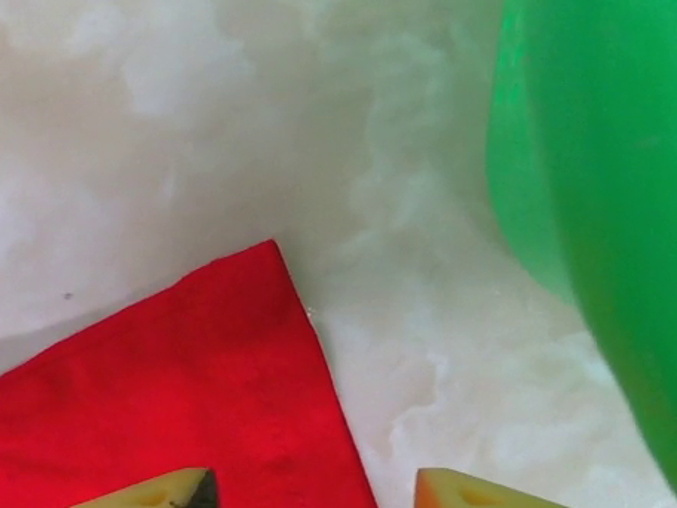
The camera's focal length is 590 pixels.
**Work out how far the spot at (106, 263) is from the spot at (195, 479). Use millimetres. Tell me briefly.**
roughly 59 millimeters

**How far do you reckon the spot at (147, 363) is from the spot at (94, 181)? Use millimetres. Tell me briefly.**
About 41 millimeters.

**So how far away from us is the spot at (253, 277) in this picture? Use millimetres. Tell me briefly.**
129 millimeters from the camera.

**please estimate depth for the spot at (195, 479)
Use millimetres. Tell me briefly.**
Roughly 83 millimeters from the viewpoint.

**Please compute the straight-line distance between the spot at (211, 425) and the spot at (8, 459). Use millimetres. Tell me briefly.**
About 43 millimeters, straight-line.

**Work out how far the spot at (147, 363) is from the camera's viewpoint. Use millimetres. Tell me briefly.**
124 millimeters or so.

